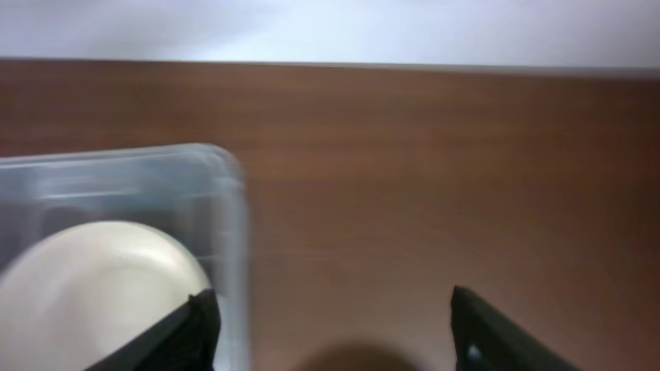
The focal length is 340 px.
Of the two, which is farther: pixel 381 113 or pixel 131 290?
pixel 381 113

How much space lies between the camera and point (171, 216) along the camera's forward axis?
1.279 ft

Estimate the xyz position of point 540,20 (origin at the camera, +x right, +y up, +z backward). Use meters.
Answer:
(0.227, 0.174, -0.351)

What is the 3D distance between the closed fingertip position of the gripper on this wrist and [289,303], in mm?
304

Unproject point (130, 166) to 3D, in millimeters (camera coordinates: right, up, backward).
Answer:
(-169, 15, -285)

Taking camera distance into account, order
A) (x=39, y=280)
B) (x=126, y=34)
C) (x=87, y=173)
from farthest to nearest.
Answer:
(x=126, y=34), (x=39, y=280), (x=87, y=173)

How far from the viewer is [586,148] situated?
42.5cm

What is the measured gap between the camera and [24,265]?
30.8 centimetres

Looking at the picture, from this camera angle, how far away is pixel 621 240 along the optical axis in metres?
0.40

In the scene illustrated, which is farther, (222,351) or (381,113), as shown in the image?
(381,113)

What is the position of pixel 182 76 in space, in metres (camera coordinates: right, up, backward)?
(-0.185, 0.137, -0.424)

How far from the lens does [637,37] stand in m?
0.38

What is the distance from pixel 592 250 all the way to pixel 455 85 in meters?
0.26

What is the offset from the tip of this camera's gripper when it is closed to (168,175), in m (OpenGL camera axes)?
(-0.149, 0.043, -0.220)

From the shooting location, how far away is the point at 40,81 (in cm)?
41.6

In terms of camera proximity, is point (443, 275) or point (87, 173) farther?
point (443, 275)

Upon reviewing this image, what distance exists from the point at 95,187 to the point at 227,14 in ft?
0.71

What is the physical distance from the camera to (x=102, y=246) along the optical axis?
33.1cm

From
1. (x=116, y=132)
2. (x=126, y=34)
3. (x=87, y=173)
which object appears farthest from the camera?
(x=116, y=132)

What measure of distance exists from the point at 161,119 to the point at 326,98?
0.21m

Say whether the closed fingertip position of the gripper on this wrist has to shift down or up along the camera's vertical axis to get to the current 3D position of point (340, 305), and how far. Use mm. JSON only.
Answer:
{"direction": "down", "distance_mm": 103}

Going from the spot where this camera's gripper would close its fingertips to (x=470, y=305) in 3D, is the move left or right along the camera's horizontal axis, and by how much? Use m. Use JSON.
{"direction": "right", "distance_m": 0.035}

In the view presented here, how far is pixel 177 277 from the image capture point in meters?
0.34

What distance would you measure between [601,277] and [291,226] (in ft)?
1.23

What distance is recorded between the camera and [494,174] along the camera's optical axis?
1.356 ft

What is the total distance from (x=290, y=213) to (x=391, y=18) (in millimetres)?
242

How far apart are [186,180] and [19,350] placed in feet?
0.71
